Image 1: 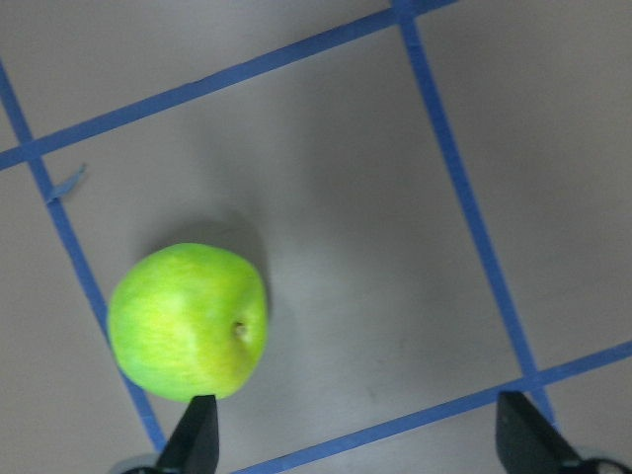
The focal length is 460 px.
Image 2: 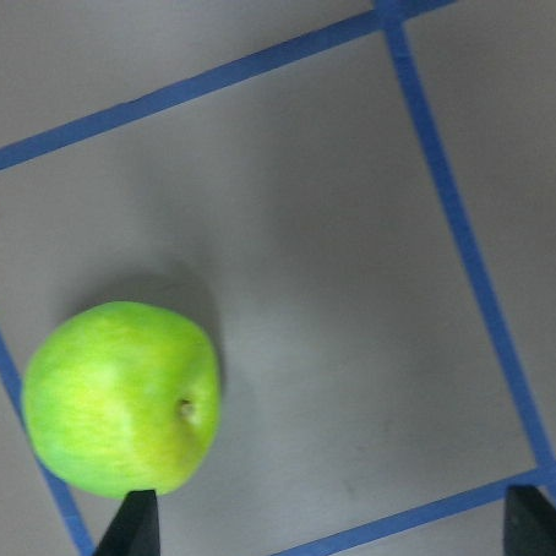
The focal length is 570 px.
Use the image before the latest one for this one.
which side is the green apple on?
Left
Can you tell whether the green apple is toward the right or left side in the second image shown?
Left
